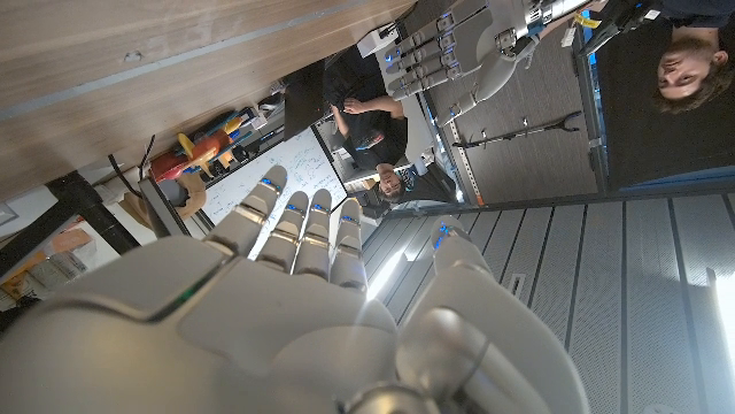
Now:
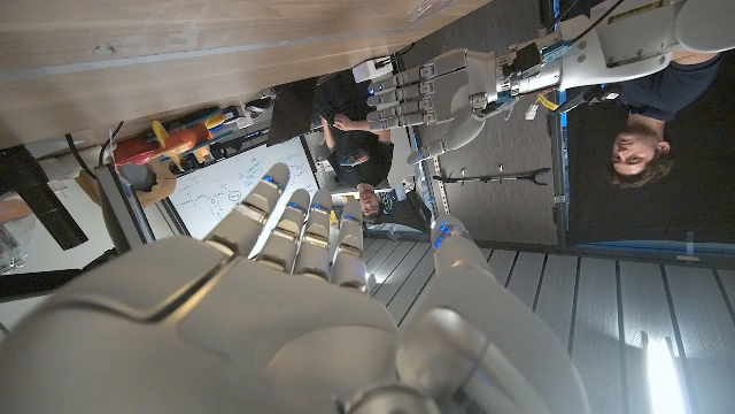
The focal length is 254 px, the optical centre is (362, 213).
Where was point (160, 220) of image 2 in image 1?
[198, 231]
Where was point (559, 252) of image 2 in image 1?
[601, 200]
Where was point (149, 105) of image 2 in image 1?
[175, 113]
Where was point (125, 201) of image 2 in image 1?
[171, 212]
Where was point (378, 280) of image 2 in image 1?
[409, 257]
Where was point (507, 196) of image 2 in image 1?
[535, 150]
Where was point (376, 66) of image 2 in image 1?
[380, 35]
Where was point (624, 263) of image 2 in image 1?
[678, 200]
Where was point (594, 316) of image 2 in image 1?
[648, 260]
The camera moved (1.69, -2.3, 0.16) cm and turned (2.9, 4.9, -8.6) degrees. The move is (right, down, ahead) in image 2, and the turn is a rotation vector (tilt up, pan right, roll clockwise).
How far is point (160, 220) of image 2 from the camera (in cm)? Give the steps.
In image 1: (198, 231)
Lens distortion: small
Corrected for the turn = (198, 231) rotated by (-2.9, -4.9, 8.6) degrees = (163, 217)
Disparity in x = 163 - 160 = 3 px, too small to triangulate
Depth ~ 180.6 cm
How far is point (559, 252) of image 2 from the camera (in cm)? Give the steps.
In image 1: (601, 200)
Lens distortion: small
Corrected for the turn = (601, 200) rotated by (-2.9, -4.9, 8.6) degrees = (562, 245)
Disparity in y = 245 - 252 = -7 px, too small to triangulate
Depth ~ 191.6 cm
